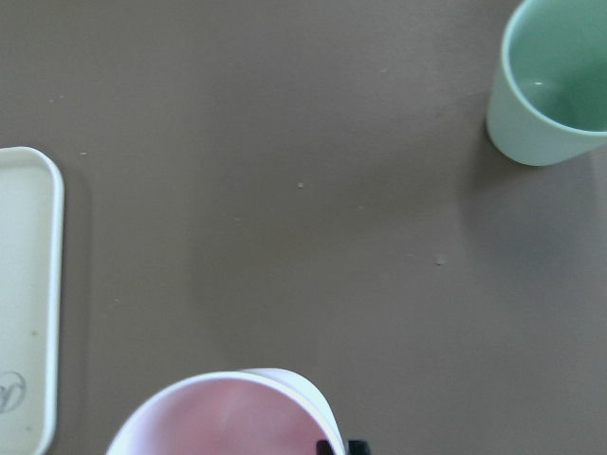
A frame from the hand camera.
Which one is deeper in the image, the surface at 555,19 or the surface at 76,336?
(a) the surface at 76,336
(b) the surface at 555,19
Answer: (a)
